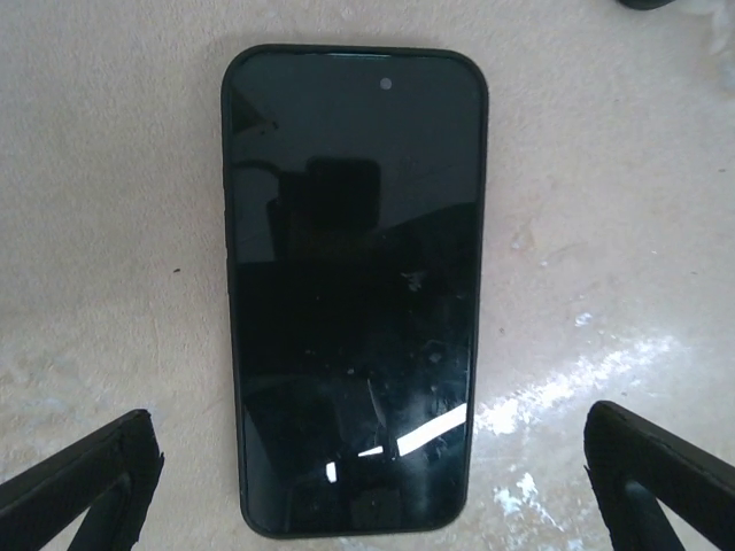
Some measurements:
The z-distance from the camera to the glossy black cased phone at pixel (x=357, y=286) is 5in.
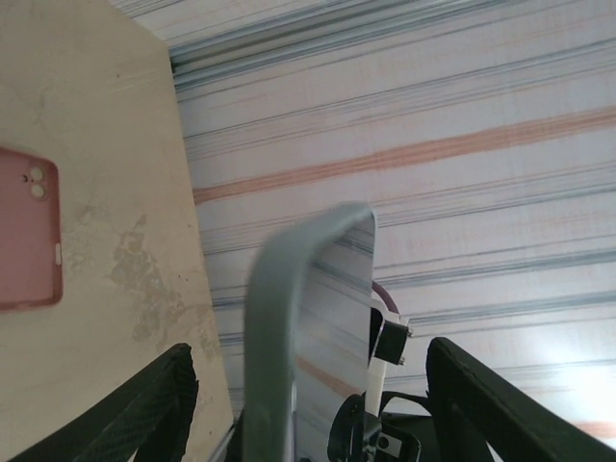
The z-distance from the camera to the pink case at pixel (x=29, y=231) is 14in.
